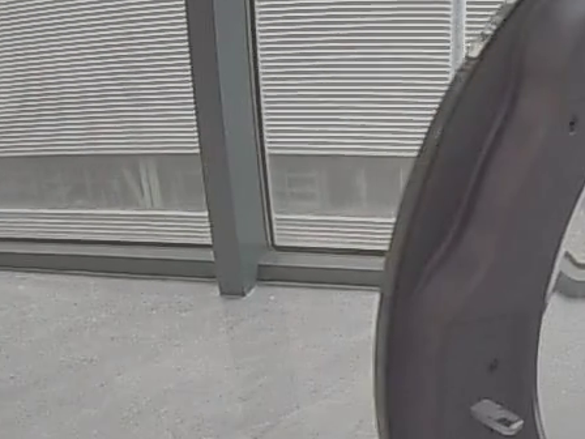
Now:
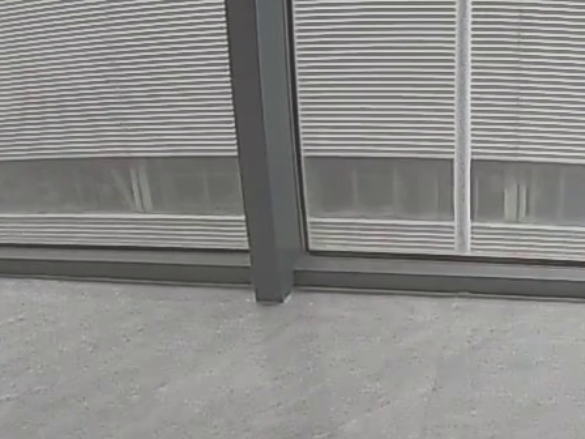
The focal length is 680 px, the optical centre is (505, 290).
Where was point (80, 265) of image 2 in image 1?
[58, 258]
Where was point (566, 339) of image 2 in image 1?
hidden
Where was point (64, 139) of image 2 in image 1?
[43, 135]
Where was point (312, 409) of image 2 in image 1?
[258, 399]
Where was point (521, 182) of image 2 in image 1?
hidden
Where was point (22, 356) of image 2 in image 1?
out of view
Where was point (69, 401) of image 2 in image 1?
[32, 387]
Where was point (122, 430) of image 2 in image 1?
[77, 415]
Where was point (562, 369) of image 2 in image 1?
hidden
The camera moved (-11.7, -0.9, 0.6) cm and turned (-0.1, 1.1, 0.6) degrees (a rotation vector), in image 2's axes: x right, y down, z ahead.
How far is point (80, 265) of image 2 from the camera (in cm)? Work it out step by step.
Match in image 1: (58, 258)
Lens distortion: too large to triangulate
Depth ≈ 150.3 cm
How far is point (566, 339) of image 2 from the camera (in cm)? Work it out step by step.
Match in image 1: hidden, so can't triangulate
Depth ≈ 132.0 cm
